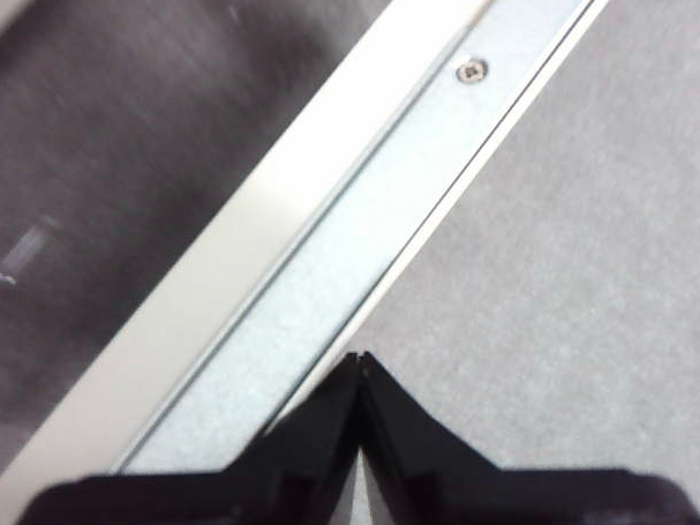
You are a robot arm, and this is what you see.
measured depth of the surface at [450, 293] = 220 mm
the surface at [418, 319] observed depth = 216 mm
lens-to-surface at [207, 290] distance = 134 mm
